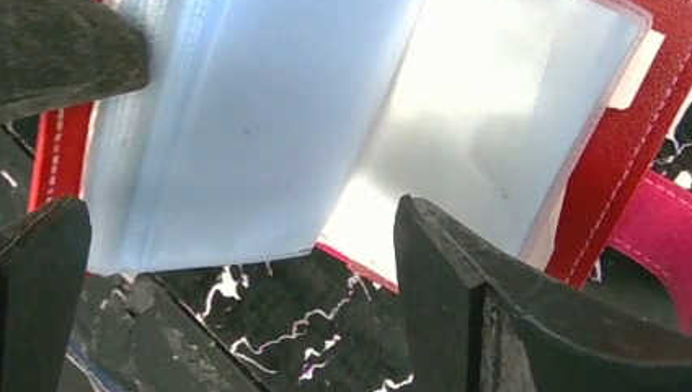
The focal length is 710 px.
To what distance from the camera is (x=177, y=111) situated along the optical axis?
146mm

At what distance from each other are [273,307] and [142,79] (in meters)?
0.126

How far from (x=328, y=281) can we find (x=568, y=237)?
0.089 m

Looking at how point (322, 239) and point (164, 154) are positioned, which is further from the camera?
point (322, 239)

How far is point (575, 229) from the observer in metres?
0.162

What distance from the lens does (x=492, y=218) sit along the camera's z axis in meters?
0.166

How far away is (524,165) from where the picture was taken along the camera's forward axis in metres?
0.158

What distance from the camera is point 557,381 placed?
7.2cm

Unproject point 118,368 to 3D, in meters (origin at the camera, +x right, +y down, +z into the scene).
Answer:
(-0.098, 0.073, 0.301)

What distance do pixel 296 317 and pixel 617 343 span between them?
17.5 cm

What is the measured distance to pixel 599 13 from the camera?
5.52 inches

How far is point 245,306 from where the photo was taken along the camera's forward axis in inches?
9.93

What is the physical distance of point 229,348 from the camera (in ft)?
0.859

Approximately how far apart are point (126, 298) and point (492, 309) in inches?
8.78

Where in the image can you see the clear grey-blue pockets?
(301, 79)

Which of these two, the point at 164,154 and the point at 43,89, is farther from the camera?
the point at 164,154

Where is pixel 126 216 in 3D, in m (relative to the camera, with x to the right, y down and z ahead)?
(-0.050, 0.005, 0.157)

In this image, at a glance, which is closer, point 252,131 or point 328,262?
point 252,131
